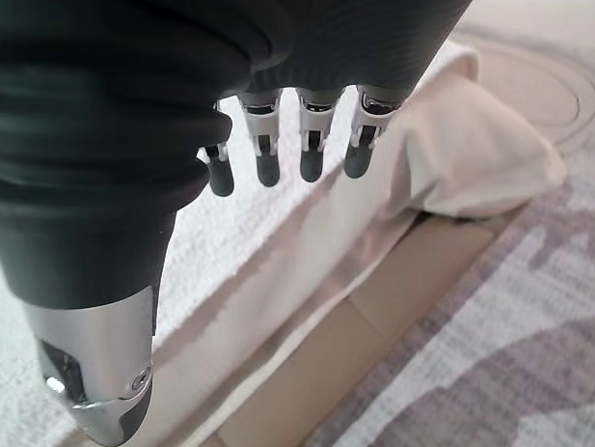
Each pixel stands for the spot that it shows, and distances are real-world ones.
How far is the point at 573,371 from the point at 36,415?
29.76 inches

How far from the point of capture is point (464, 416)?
0.524 metres

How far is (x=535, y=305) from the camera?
60.1cm

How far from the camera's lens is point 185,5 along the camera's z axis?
0.156ft

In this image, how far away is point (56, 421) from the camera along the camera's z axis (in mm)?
216

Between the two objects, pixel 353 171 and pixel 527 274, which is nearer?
pixel 353 171

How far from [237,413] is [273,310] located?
0.134 meters

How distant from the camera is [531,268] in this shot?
2.076ft

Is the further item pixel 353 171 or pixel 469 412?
pixel 469 412

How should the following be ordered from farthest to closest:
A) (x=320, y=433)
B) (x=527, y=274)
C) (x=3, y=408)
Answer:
(x=527, y=274)
(x=320, y=433)
(x=3, y=408)

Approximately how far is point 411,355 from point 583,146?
63.4cm

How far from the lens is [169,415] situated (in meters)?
0.285

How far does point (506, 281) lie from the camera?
62.6cm

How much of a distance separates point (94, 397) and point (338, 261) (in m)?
0.296

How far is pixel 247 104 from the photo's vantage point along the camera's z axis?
123 millimetres

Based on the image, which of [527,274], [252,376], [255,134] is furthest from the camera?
[527,274]

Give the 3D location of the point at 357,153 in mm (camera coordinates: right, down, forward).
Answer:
(30, -35, 158)

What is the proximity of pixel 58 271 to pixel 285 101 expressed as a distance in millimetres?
289

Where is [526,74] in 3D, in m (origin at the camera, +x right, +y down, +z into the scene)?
(0.609, -0.396, 0.872)

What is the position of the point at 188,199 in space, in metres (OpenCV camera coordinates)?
(-0.024, -0.005, 0.065)

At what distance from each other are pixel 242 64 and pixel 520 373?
2.282 feet

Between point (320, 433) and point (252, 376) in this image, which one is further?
point (320, 433)

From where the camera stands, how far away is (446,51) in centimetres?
34.8
